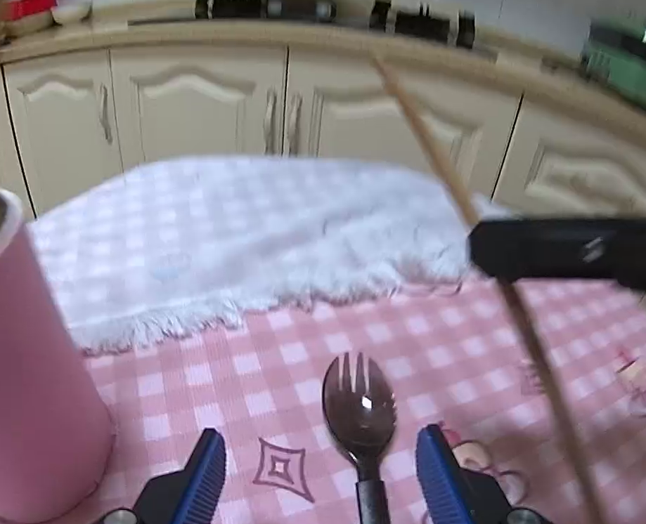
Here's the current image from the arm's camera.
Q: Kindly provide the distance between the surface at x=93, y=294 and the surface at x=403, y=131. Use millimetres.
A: about 634 millimetres
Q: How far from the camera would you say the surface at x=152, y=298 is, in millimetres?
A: about 231 millimetres
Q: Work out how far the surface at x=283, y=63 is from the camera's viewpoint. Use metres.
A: about 0.727 metres
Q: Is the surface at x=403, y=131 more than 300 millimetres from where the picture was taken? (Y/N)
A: Y
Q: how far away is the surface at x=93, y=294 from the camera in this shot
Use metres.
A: about 0.232 metres
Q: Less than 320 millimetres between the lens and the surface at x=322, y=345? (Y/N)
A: Y
